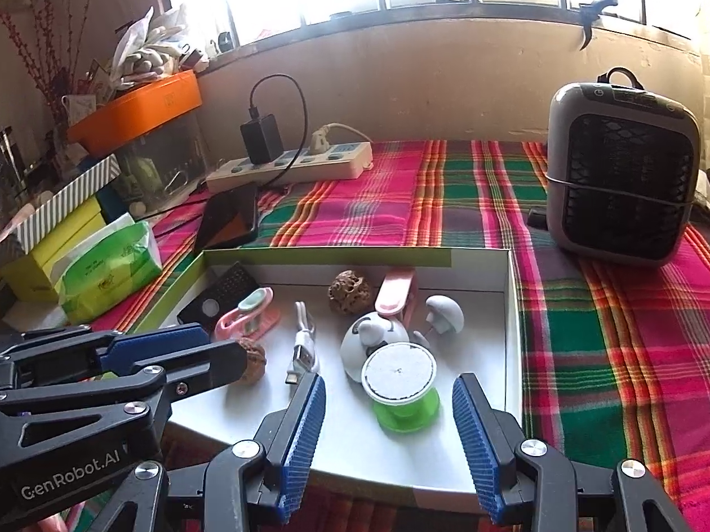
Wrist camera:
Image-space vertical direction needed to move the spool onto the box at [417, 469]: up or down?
down
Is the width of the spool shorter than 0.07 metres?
yes
